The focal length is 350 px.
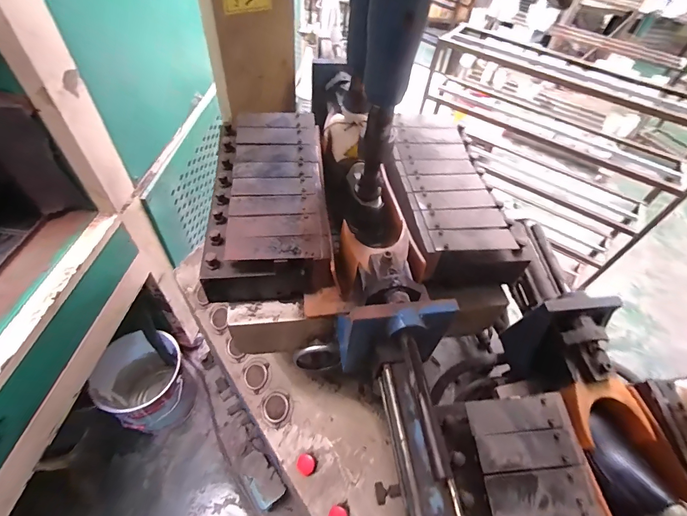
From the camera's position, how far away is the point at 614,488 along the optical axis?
1.759 feet

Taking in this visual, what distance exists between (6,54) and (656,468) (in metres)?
1.297

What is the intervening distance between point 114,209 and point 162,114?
18.23 inches

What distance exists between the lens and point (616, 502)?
52.6 cm

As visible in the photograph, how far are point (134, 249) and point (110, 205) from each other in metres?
0.161

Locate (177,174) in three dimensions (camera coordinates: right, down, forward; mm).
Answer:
(-586, -295, 1237)

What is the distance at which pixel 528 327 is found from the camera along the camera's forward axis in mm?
657

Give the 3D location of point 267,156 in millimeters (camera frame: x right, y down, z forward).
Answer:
(-153, -206, 708)

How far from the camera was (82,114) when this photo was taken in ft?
2.525

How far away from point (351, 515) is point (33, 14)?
114.2cm

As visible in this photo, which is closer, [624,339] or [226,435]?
[226,435]

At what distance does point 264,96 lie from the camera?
83.2cm

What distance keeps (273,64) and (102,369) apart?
133.1 cm

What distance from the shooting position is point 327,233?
59.7cm

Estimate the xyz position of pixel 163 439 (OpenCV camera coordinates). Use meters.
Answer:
(-0.745, 0.751, 1.462)

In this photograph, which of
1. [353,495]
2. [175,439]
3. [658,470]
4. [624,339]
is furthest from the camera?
[624,339]

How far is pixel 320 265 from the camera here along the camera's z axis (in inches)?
22.28

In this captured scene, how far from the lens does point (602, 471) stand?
0.561 meters

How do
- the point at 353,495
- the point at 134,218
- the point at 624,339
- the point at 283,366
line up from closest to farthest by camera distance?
1. the point at 353,495
2. the point at 283,366
3. the point at 134,218
4. the point at 624,339

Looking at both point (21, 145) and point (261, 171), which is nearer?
point (261, 171)

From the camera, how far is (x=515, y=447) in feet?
1.719

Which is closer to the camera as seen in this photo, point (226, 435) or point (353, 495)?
point (353, 495)

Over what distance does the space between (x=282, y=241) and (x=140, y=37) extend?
0.882 m
